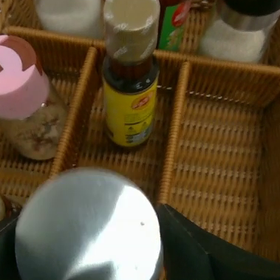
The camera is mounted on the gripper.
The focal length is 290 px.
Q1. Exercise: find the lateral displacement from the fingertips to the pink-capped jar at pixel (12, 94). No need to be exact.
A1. Left 0.05 m

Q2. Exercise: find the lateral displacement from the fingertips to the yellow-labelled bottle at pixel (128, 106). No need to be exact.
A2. Right 0.02 m

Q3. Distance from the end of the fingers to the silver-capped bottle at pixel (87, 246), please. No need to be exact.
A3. Approximately 0.05 m

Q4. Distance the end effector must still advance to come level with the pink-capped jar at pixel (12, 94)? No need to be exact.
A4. Approximately 0.08 m

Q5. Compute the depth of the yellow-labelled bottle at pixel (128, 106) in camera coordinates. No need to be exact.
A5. Approximately 0.20 m

